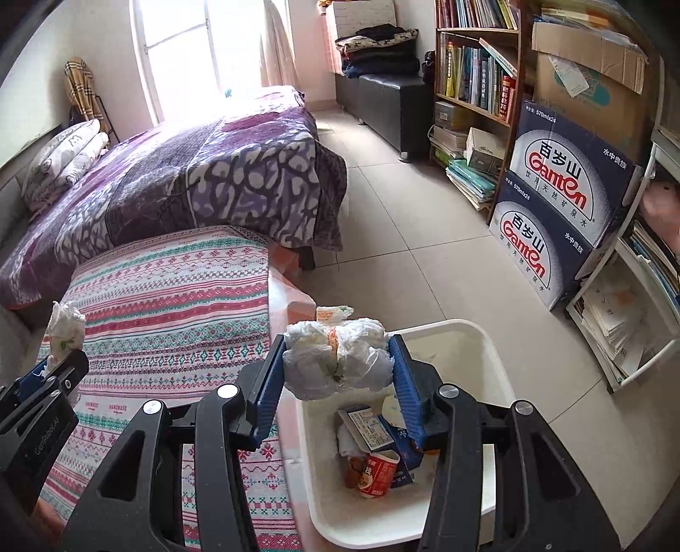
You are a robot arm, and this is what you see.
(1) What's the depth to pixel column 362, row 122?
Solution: 1.587 metres
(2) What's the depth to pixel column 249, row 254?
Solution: 0.404 metres
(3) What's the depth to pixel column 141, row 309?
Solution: 0.319 metres
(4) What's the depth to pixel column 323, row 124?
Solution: 1.670 metres
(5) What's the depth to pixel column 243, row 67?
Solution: 1.680 metres
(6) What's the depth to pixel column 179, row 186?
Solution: 0.451 metres
